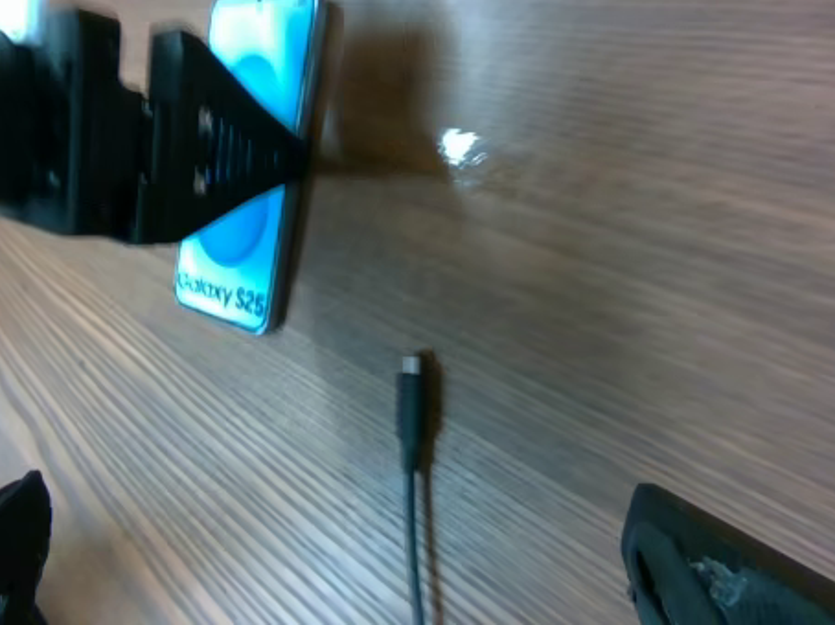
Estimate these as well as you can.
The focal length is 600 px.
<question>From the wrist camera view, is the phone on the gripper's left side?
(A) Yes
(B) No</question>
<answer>A</answer>
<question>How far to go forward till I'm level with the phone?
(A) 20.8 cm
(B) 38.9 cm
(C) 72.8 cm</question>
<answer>A</answer>
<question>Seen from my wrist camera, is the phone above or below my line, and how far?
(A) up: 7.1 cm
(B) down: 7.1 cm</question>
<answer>A</answer>
